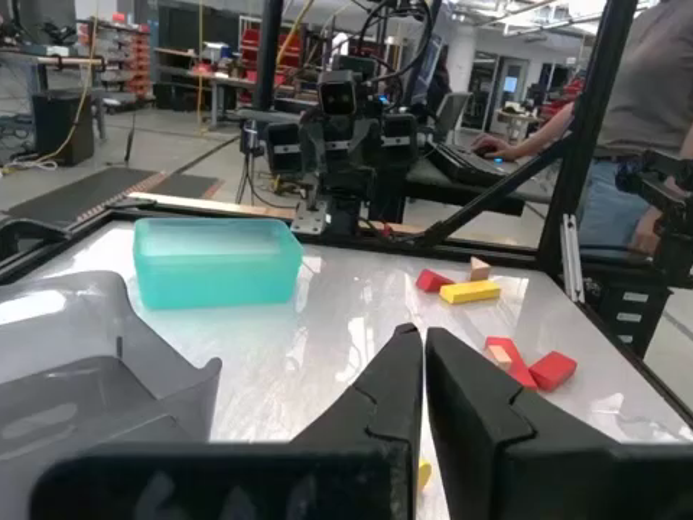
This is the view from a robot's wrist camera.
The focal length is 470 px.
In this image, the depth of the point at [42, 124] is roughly 323 centimeters.
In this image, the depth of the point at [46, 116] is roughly 321 centimeters.
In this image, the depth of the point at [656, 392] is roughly 41 centimeters.
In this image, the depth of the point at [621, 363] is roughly 44 centimeters.
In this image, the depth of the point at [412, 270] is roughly 58 centimeters.
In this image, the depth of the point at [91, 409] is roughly 33 centimeters.
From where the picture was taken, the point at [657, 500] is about 3 centimeters away.
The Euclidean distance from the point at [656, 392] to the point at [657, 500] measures 47 centimeters.
